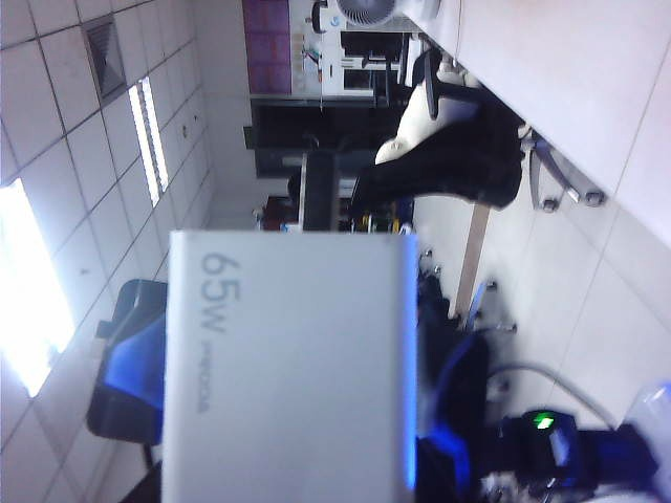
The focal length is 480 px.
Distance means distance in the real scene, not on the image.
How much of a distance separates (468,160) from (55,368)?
102.63 inches

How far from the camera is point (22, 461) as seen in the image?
2.541m

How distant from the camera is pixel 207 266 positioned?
7.3 centimetres

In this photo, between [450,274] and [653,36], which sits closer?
[653,36]

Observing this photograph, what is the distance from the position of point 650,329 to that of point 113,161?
3352 mm

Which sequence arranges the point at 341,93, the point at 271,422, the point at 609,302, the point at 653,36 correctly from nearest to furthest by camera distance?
the point at 271,422, the point at 653,36, the point at 609,302, the point at 341,93

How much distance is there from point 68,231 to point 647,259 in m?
2.977

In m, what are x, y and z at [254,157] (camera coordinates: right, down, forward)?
(-0.972, -1.029, 5.305)

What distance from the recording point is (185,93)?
468.2 centimetres

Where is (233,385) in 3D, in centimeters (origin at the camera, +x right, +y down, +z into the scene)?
(-1.7, 2.1, 7.3)

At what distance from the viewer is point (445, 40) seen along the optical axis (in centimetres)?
127.7

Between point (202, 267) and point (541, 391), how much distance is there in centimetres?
230.2

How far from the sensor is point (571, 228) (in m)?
1.948

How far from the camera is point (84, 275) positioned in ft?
10.096

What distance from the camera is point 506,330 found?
2.580m

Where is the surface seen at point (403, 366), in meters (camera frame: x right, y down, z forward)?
(0.010, 0.018, 0.074)

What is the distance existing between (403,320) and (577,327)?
6.821ft

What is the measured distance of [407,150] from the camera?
1738 mm

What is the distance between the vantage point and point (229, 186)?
5.417 meters

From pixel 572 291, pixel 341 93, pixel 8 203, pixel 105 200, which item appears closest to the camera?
pixel 572 291

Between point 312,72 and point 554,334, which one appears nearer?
point 554,334

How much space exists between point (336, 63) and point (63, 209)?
2886 mm

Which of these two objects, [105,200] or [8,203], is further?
[105,200]
